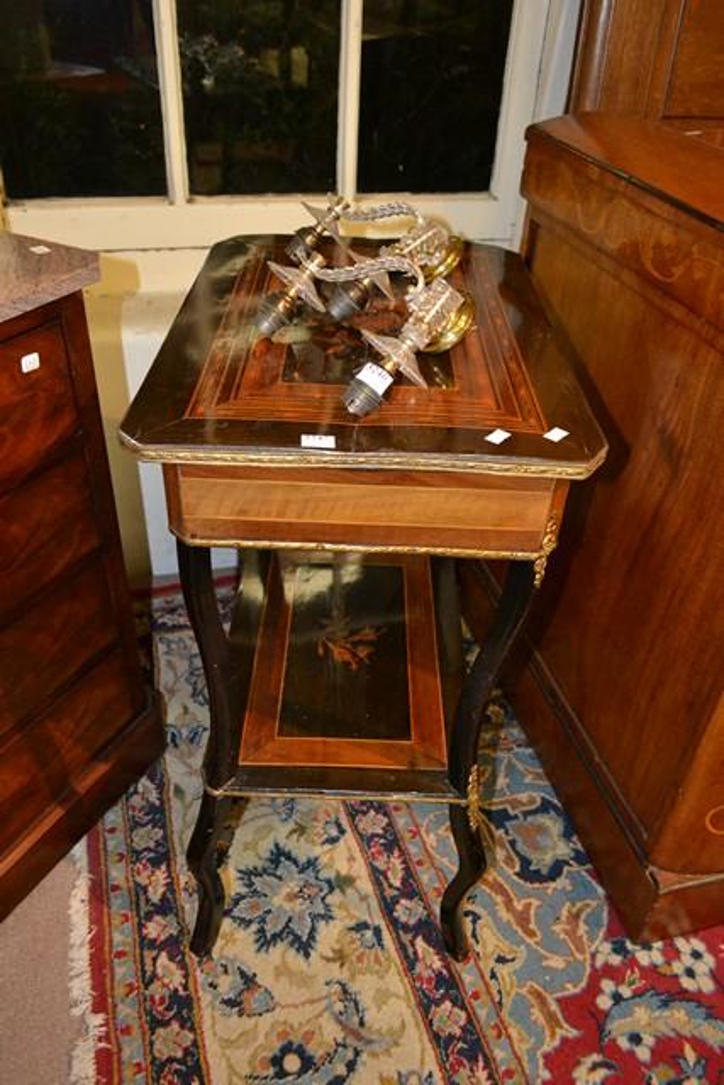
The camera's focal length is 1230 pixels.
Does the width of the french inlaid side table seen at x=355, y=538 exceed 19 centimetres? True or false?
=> True
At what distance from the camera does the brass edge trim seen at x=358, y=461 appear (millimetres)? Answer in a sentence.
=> The range from the camera to the brass edge trim seen at x=358, y=461 is 1217 millimetres.
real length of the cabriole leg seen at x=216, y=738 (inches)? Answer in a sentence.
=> From one end to the other, the cabriole leg seen at x=216, y=738 is roughly 18.9 inches.
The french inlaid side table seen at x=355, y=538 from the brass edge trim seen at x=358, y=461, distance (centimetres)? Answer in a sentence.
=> The brass edge trim seen at x=358, y=461 lies at a distance from the french inlaid side table seen at x=355, y=538 of about 10.1 centimetres.
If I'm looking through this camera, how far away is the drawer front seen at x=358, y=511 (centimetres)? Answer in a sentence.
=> The estimated depth of the drawer front seen at x=358, y=511 from the camera is 126.5 centimetres.
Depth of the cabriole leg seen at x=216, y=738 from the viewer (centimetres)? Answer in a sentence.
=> In this image, the depth of the cabriole leg seen at x=216, y=738 is roughly 147.5 centimetres.
